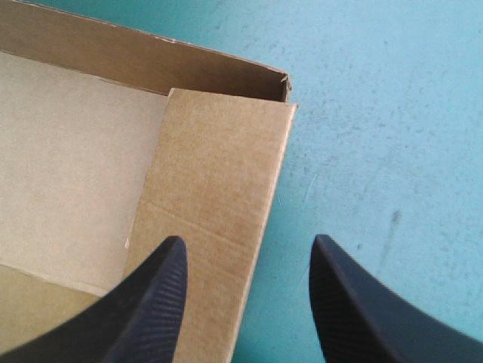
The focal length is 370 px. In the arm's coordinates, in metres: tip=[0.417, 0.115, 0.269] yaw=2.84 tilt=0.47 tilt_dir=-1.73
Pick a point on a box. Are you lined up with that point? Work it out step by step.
Box: pixel (104, 175)
Spot straight below the gripper: (256, 225)
Error right in the image ≈ -0.129 m
Error up in the image ≈ 0.040 m
Image right, in the arm's axes = (cos(yaw), sin(yaw)) = (cos(2.84), sin(2.84)) = (-0.955, 0.297)
Image up, in the arm's axes = (-sin(yaw), cos(yaw)) = (-0.297, -0.955)
Move = error right × image right + error up × image up = -0.129 × (-0.955, 0.297) + 0.040 × (-0.297, -0.955) = (0.111, -0.077) m
Target = tip + move = (0.417, 0.115) + (0.111, -0.077) = (0.528, 0.038) m
Length of the move = √(0.111² + (-0.077)²) = 0.135 m
Lined up (within 0.02 m)? 0.135 ≥ 0.02, so no
